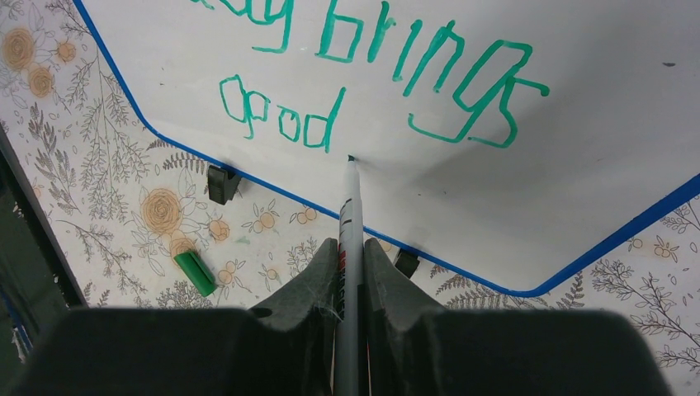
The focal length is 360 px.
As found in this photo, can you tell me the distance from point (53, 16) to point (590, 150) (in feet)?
1.428

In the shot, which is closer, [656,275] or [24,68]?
[656,275]

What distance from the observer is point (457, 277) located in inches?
9.98

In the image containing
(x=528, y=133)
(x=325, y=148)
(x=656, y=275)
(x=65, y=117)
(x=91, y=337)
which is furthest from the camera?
(x=65, y=117)

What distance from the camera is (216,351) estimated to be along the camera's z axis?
3.2cm

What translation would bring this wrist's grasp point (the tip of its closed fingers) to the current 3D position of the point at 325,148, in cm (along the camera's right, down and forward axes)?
(-1.4, -4.7, 4.6)

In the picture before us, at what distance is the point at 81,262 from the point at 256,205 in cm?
18.4

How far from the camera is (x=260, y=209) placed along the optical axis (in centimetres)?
28.4

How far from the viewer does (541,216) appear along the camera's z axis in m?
0.162

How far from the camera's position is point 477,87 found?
0.424ft

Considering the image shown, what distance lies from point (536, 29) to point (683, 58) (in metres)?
0.038

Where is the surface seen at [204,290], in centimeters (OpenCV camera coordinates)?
(-12.1, 7.2, 28.7)

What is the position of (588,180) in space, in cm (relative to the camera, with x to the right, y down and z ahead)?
(9.1, -0.8, 13.7)

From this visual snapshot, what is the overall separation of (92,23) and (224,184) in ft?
0.388

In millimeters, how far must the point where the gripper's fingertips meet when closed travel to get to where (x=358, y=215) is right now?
13

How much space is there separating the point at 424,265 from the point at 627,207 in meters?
0.139

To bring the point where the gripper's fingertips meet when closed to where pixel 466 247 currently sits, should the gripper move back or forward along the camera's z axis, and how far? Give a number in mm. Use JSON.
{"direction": "forward", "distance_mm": 56}

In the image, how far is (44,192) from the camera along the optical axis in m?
0.330

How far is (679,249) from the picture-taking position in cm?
22.4

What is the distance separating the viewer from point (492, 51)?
11.7 cm

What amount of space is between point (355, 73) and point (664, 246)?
22.8 cm

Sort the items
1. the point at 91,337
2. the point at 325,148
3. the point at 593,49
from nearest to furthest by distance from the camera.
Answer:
the point at 91,337 → the point at 593,49 → the point at 325,148

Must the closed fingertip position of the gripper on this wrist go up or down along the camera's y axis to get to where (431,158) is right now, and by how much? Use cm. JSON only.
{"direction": "up", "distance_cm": 3.8}

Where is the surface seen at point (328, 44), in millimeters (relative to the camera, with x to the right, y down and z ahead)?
(-10, -64, 144)

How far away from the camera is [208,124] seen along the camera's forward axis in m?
0.229

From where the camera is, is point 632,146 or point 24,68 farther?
point 24,68

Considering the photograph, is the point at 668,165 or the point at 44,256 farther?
the point at 44,256
